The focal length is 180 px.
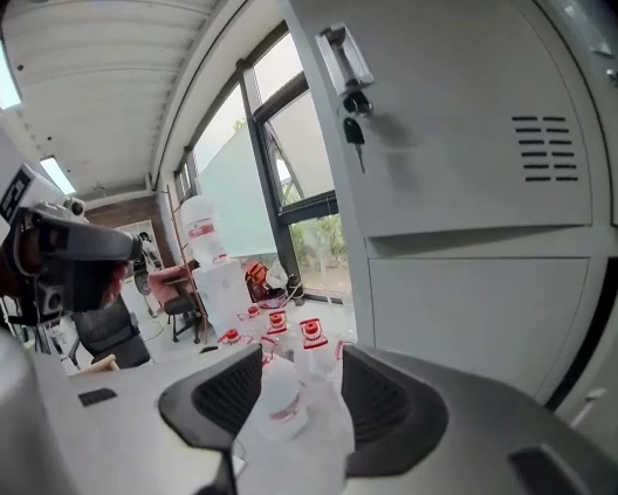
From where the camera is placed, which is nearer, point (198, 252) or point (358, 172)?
point (358, 172)

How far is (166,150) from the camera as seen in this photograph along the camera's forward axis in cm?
228.7

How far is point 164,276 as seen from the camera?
6.112 ft

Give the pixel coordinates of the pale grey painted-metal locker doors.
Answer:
(468, 143)

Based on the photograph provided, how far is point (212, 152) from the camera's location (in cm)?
200.0

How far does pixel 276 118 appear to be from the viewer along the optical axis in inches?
48.63

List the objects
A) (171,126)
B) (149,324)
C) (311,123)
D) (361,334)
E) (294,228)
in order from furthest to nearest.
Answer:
(149,324)
(171,126)
(294,228)
(311,123)
(361,334)

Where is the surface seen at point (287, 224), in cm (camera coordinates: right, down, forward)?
(-17.4, -19.2, 142.3)

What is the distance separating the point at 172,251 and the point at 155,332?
211.5 cm

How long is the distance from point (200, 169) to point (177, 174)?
140.7 centimetres

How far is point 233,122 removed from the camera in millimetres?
1582

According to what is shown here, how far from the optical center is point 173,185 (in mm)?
3107

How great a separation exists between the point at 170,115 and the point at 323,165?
7.565ft

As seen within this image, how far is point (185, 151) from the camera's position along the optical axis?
8.165ft

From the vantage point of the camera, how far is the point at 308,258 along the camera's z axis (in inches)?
56.21

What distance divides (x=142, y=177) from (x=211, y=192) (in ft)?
9.29

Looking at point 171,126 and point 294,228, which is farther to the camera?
point 171,126

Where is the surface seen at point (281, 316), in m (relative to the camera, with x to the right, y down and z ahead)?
(-0.168, 0.427, 1.035)
